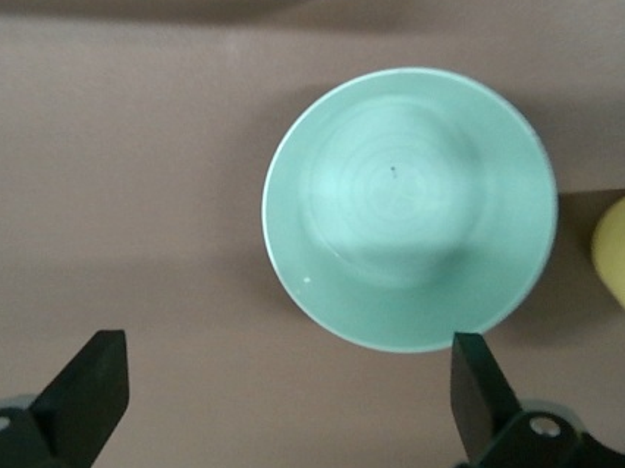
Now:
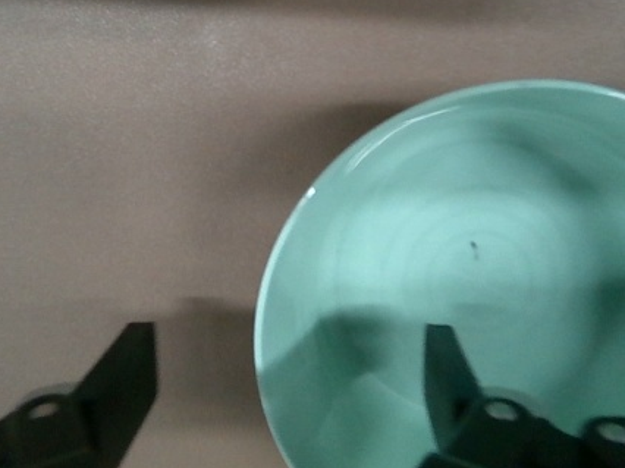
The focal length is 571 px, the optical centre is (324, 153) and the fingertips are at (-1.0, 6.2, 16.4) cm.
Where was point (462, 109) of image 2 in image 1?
[381, 85]
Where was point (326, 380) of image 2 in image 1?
[305, 249]
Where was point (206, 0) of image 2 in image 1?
[227, 22]
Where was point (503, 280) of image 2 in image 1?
[412, 190]
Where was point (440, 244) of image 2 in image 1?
[373, 169]
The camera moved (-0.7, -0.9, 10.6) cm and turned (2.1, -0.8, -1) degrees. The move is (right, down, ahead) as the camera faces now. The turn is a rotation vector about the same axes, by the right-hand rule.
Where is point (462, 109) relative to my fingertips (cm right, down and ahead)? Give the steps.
Match in image 1: (381, 85)
Lens distortion: small
With the camera's turn undone = (381, 85) rotated by (-2.1, 0.8, 1) degrees = (390, 107)
Shift in x = 390 - 462 = -72 px
Pixels from centre = 390 - 324 = 66 px
Depth = (focal length * move right - pixels from centre * move ahead) / shift = (571 * (-0.7) - 66 * 10.6) / (-72) = (-399.7 - 699.6) / (-72) = -1099.3 / (-72) = 15.3 cm
Right of the camera = (x - centre x) * depth / focal length = (462 - 324) * 15.3 / 571 = 3.7 cm
Down from the camera = (y - centre y) * depth / focal length = (109 - 153) * 15.3 / 571 = -1.2 cm
Offset = (right, down, depth) - fingertips = (3.7, -1.2, 15.3) - (-1.0, 6.2, 16.4) = (4.7, -7.4, -1.1) cm
Is that point where the fingertips would close? no
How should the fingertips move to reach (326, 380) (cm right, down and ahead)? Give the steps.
Match in image 1: (305, 249)
Lens distortion: small
With the camera's turn undone = (305, 249) rotated by (-2.1, 0.8, 1) degrees = (311, 270)
Shift in y = 270 - 380 = -110 px
Pixels from centre = 270 - 153 = 117 px
Depth = (focal length * move down - pixels from centre * move ahead) / shift = (571 * (-0.9) - 117 * 10.6) / (-110) = (-513.9 - 1240.2) / (-110) = -1754.1 / (-110) = 15.9 cm
Right of the camera = (x - centre x) * depth / focal length = (326 - 324) * 15.9 / 571 = 0.1 cm
Down from the camera = (y - centre y) * depth / focal length = (380 - 153) * 15.9 / 571 = 6.3 cm
Offset = (right, down, depth) - fingertips = (0.1, 6.3, 15.9) - (-1.0, 6.2, 16.4) = (1.1, 0.1, -0.5) cm
Is that point where the fingertips would close? yes
